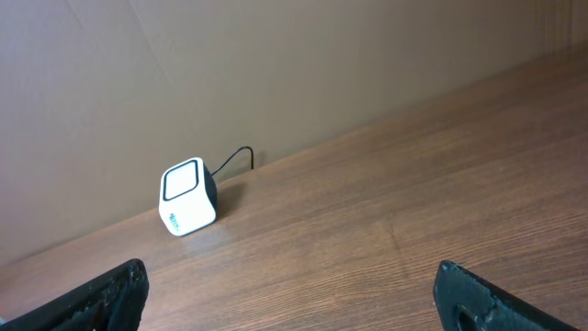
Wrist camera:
The width of the rounded white scanner seen at (188, 187) is 103 millimeters.
The camera's distance to the rounded white scanner seen at (188, 187) comes out to 520 millimeters.
